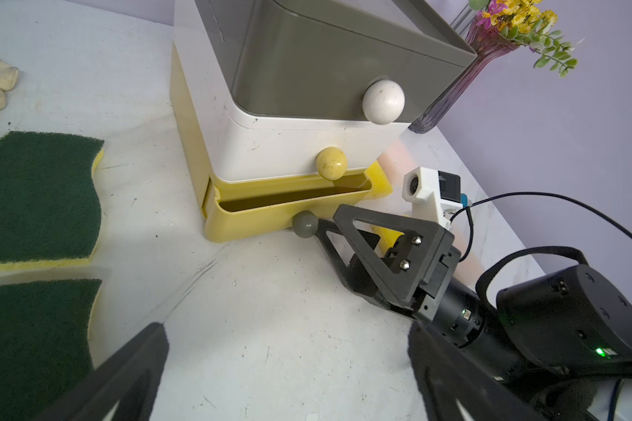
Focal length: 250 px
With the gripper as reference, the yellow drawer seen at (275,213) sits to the left.
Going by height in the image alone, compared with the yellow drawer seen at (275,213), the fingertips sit lower.
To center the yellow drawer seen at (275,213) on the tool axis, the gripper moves 0.6 inches to the left and 1.7 inches down.
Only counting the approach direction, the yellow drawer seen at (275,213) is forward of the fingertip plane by 6.2 inches.
